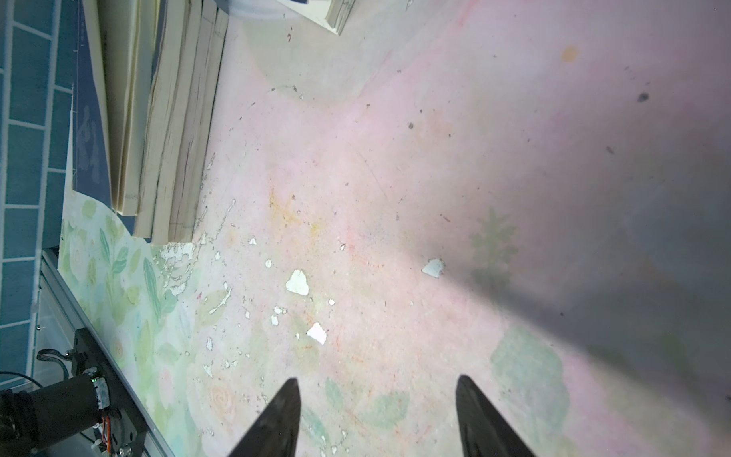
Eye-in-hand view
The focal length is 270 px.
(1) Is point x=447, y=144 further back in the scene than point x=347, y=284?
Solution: no
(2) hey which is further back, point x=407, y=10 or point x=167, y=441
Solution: point x=167, y=441
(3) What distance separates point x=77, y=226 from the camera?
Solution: approx. 39.9 centimeters
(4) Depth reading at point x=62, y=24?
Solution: approx. 39.7 centimeters
